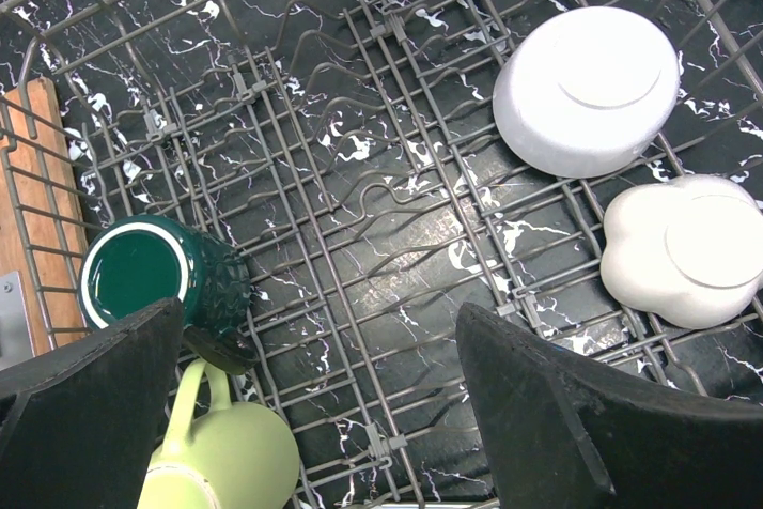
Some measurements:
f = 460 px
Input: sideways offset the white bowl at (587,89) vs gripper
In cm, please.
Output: right 15.6 cm
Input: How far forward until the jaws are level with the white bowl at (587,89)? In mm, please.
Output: roughly 165 mm
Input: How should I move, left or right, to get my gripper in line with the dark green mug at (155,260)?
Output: left
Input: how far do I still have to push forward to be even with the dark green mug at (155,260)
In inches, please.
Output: roughly 3.6 in
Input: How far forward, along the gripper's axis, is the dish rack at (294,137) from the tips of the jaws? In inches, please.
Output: roughly 9.0 in
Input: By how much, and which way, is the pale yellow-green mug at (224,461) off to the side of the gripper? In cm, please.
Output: left 5.2 cm
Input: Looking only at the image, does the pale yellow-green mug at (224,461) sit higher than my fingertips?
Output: no
